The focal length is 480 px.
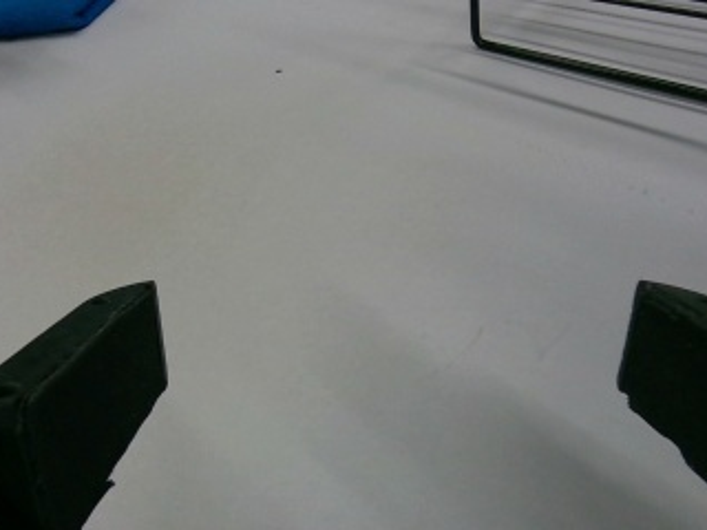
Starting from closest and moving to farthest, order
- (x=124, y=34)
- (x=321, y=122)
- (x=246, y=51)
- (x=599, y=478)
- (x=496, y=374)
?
(x=599, y=478) → (x=496, y=374) → (x=321, y=122) → (x=246, y=51) → (x=124, y=34)

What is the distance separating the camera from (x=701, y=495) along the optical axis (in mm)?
112

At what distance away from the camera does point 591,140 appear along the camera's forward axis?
19.0cm

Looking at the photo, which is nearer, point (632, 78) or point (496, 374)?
point (496, 374)

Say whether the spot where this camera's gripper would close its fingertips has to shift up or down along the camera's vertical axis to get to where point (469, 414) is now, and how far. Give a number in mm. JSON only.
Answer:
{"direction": "down", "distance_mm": 35}

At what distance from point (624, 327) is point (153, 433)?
0.15 m

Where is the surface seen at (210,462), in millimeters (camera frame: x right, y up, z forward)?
(-42, -58, 140)

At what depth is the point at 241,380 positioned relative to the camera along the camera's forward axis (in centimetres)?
15.5

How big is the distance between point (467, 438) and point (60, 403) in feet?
0.33

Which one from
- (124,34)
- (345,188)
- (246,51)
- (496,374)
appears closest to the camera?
(496,374)

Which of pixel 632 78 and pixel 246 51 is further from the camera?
pixel 246 51

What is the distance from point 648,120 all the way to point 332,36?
7.03 inches

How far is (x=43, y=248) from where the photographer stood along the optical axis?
0.22 meters

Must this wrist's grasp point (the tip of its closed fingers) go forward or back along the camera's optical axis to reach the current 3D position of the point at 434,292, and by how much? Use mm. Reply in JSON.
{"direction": "forward", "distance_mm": 49}

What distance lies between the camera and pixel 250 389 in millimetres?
153

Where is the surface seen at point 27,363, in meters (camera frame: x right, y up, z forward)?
(-0.044, -0.013, 0.064)

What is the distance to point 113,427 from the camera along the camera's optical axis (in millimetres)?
75

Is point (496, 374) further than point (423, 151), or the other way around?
point (423, 151)

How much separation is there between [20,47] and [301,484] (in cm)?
42.9

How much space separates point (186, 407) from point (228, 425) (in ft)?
0.06

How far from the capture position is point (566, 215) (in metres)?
0.17

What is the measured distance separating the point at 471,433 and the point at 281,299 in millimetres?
79

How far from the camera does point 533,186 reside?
181 millimetres

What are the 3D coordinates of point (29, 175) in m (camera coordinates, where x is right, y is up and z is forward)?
(-0.178, 0.049, 0.259)

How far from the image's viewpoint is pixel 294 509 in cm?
12.8

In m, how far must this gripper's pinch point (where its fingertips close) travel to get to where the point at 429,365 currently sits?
0.04

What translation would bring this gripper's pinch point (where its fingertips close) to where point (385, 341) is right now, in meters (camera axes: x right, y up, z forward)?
(0.003, -0.018, 0.041)
